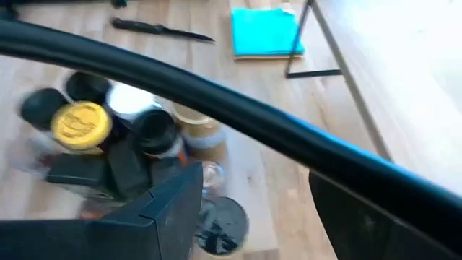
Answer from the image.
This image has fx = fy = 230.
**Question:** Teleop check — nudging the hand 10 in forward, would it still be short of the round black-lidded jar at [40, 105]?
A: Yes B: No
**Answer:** B: No

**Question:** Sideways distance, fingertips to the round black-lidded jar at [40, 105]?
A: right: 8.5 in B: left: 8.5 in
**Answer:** B: left: 8.5 in

